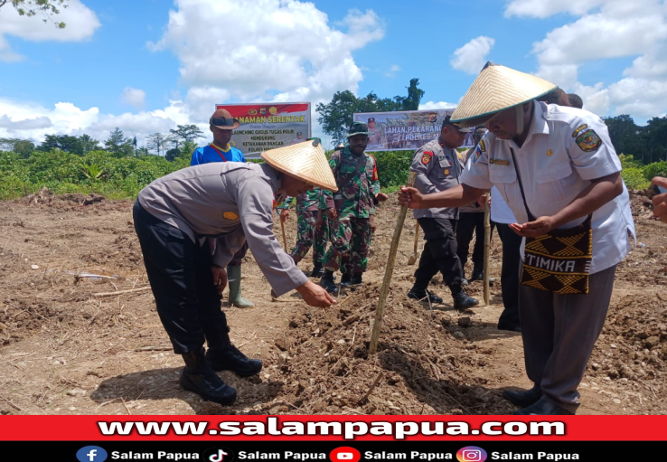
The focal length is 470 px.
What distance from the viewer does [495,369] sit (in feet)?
11.3

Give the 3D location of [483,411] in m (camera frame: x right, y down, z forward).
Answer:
(0.89, 1.08, 2.83)

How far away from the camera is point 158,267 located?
2.77 m

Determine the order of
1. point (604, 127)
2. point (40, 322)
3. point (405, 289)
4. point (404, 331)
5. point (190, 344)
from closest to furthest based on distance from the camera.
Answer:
1. point (604, 127)
2. point (190, 344)
3. point (404, 331)
4. point (40, 322)
5. point (405, 289)

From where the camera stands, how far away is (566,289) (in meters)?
2.46

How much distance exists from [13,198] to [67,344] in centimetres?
1380

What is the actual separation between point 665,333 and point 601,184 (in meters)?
1.85

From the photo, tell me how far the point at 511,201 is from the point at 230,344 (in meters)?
2.19

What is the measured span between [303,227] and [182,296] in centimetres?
375

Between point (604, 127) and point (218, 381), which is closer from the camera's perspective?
point (604, 127)

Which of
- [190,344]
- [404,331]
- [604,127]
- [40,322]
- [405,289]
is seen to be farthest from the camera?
[405,289]

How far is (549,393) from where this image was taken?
2.60m

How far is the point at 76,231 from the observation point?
31.7 feet

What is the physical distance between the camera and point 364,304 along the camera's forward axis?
14.0 ft

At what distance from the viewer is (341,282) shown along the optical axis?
620cm

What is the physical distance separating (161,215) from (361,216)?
338cm

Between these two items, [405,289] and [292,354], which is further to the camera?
[405,289]

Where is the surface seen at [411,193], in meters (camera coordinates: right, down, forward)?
(0.52, -0.25, 3.13)

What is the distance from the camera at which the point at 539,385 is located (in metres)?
2.85

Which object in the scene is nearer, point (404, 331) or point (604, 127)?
point (604, 127)

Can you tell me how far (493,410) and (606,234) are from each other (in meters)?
1.21

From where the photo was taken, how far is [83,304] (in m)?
4.99

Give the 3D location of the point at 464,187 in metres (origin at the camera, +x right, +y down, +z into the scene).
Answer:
(0.85, -0.28, 3.08)
